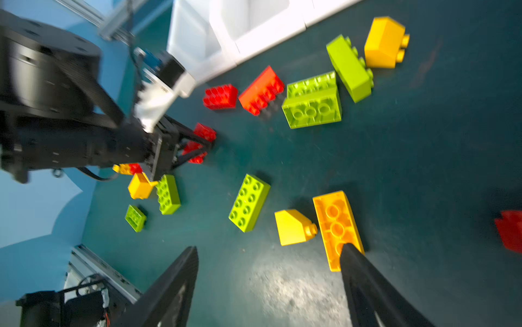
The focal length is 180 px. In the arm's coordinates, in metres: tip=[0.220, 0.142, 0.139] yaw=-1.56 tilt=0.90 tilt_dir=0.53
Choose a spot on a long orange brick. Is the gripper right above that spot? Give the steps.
Long orange brick: pixel (334, 224)
Going straight down, the gripper lands at: (323, 240)
Error right in the image ≈ 0.011 m
Error up in the image ≈ 0.014 m
Image right, in the arm's axes = (cos(yaw), sin(yaw)) = (cos(-1.56), sin(-1.56)) = (0.011, -1.000)
Image up, in the arm's axes = (-sin(yaw), cos(yaw)) = (1.000, 0.011)
Move = error right × image right + error up × image up = 0.011 × (0.011, -1.000) + 0.014 × (1.000, 0.011) = (0.014, -0.011) m
Goal = tip + move = (0.220, 0.142) + (0.014, -0.011) = (0.234, 0.131) m
Length of the move = √(0.014² + (-0.011)²) = 0.018 m
Lined up (within 0.02 m)? 0.018 < 0.02, so yes
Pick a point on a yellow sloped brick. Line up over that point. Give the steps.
Yellow sloped brick: pixel (294, 228)
Going straight down, the gripper lands at: (323, 240)
Error right in the image ≈ -0.028 m
Error up in the image ≈ 0.010 m
Image right, in the arm's axes = (cos(yaw), sin(yaw)) = (cos(-1.56), sin(-1.56)) = (0.011, -1.000)
Image up, in the arm's axes = (-sin(yaw), cos(yaw)) = (1.000, 0.011)
Move = error right × image right + error up × image up = -0.028 × (0.011, -1.000) + 0.010 × (1.000, 0.011) = (0.010, 0.028) m
Goal = tip + move = (0.220, 0.142) + (0.010, 0.028) = (0.230, 0.170) m
Length of the move = √(0.010² + 0.028²) = 0.030 m
Lined up before moving (within 0.02 m)? 0.030 ≥ 0.02, so no
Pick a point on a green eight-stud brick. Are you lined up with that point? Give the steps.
Green eight-stud brick: pixel (248, 202)
Going straight down, the gripper lands at: (323, 240)
Error right in the image ≈ -0.096 m
Error up in the image ≈ 0.036 m
Image right, in the arm's axes = (cos(yaw), sin(yaw)) = (cos(-1.56), sin(-1.56)) = (0.011, -1.000)
Image up, in the arm's axes = (-sin(yaw), cos(yaw)) = (1.000, 0.011)
Move = error right × image right + error up × image up = -0.096 × (0.011, -1.000) + 0.036 × (1.000, 0.011) = (0.035, 0.096) m
Goal = tip + move = (0.220, 0.142) + (0.035, 0.096) = (0.255, 0.238) m
Length of the move = √(0.035² + 0.096²) = 0.102 m
Lined up (within 0.02 m)? 0.102 ≥ 0.02, so no
